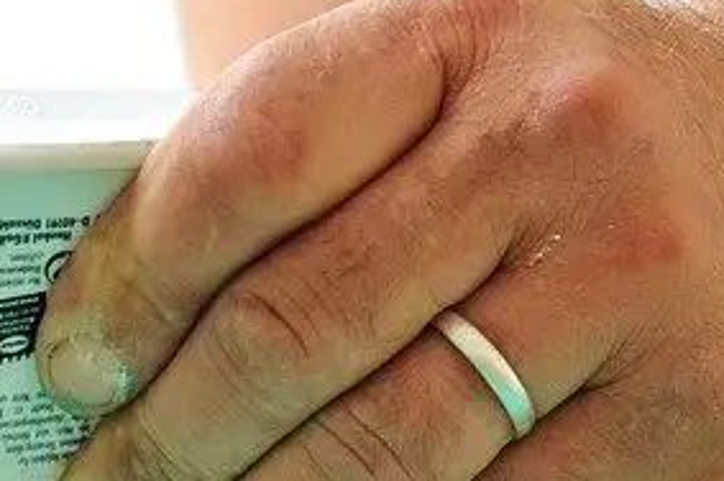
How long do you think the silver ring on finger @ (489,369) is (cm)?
2.1 cm
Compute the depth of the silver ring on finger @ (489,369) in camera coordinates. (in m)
0.492 m
